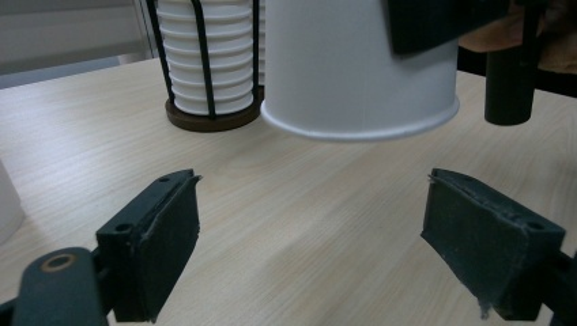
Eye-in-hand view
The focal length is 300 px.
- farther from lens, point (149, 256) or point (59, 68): point (59, 68)
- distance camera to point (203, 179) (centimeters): 23.8
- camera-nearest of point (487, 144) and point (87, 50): point (487, 144)
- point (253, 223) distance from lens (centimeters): 20.2
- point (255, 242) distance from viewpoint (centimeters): 18.9
